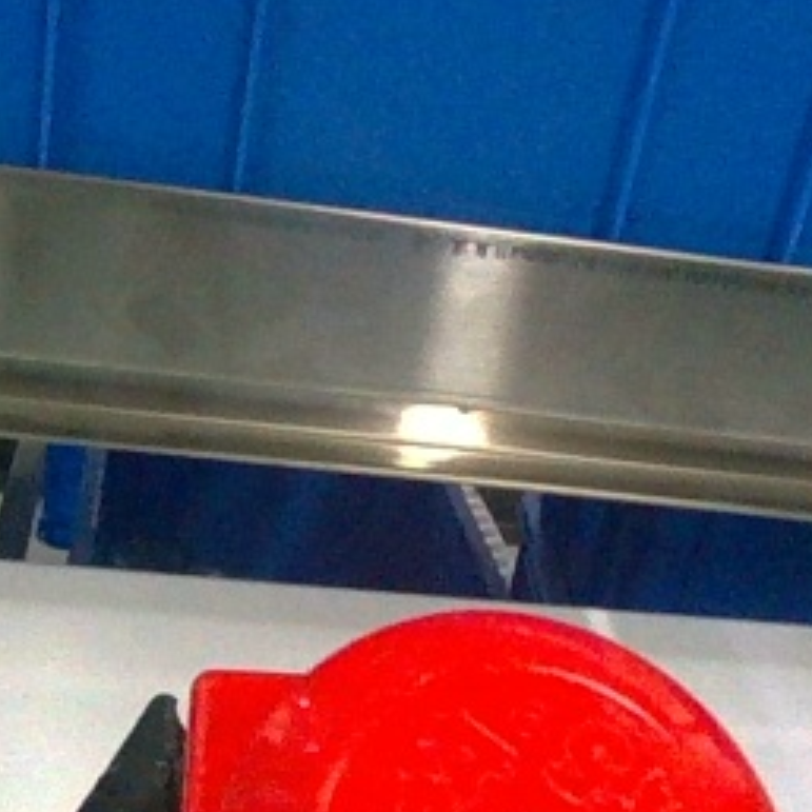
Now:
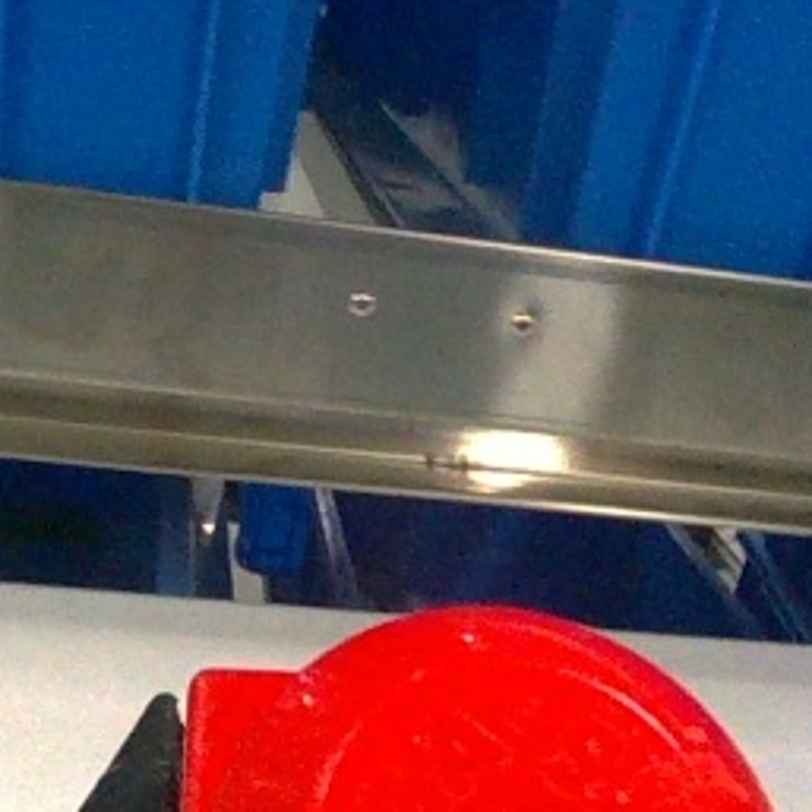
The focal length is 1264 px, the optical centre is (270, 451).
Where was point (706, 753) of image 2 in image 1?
on the gripper
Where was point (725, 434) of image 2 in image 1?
[161, 356]
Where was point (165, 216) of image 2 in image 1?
out of view
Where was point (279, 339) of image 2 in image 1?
out of view
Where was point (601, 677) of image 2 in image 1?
on the gripper
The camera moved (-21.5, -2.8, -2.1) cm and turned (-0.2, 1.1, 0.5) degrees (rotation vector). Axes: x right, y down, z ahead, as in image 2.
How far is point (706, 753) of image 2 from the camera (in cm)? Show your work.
In image 1: it moves with the camera, so can't triangulate
Depth: about 6.9 cm
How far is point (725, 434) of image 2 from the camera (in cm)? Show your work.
In image 1: (161, 356)
Lens distortion: small
Without the rotation = (161, 356) rotated by (0.2, -1.1, -0.5) degrees = (136, 352)
Shift in x = 136 - 725 = -589 px
Pixels from centre = 136 - 270 = -134 px
Depth = (focal length * move right - pixels from centre * move ahead) / shift = (1264 * (-21.5) - (-134) * (-2.1)) / (-589) = (-27176 - 281.4) / (-589) = -27457.4 / (-589) = 46.6 cm
